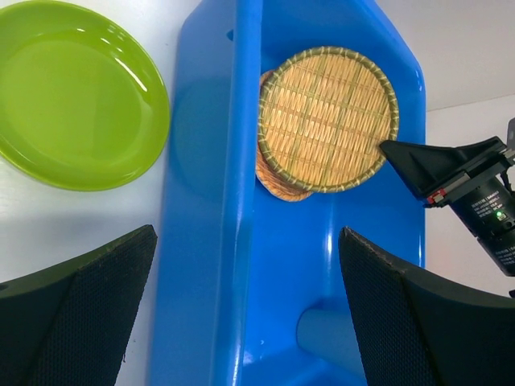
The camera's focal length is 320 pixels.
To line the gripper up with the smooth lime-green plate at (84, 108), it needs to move 141mm to the left.
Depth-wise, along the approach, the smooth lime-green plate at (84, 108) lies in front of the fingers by 141mm.
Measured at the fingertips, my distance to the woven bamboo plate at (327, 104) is 290mm.
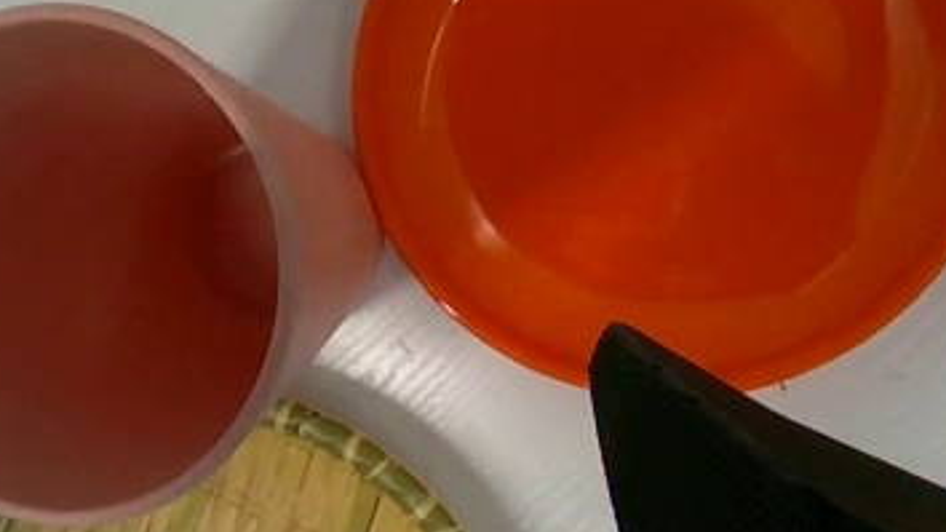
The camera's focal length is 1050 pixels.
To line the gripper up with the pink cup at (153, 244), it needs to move 41mm to the left.
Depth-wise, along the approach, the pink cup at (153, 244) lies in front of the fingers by 94mm.
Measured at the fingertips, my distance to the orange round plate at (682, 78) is 157mm.
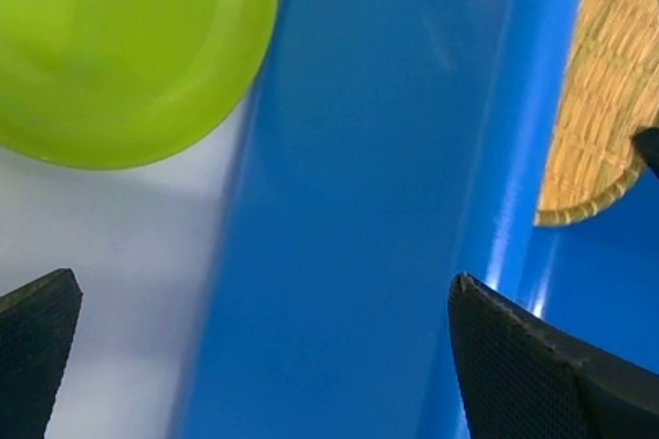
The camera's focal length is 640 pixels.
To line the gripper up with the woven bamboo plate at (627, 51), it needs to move 202mm to the right.
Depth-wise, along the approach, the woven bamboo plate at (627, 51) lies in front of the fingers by 223mm.
